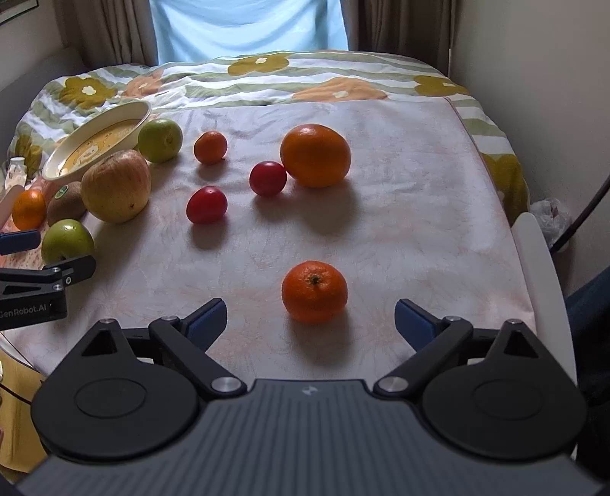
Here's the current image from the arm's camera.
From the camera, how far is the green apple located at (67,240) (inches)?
Roughly 6.7 inches.
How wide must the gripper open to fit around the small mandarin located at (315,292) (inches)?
Around 1.5 inches, I'd say.
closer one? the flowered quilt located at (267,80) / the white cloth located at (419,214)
Going with the white cloth.
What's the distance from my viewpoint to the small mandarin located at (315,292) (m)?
About 0.155 metres from the camera.
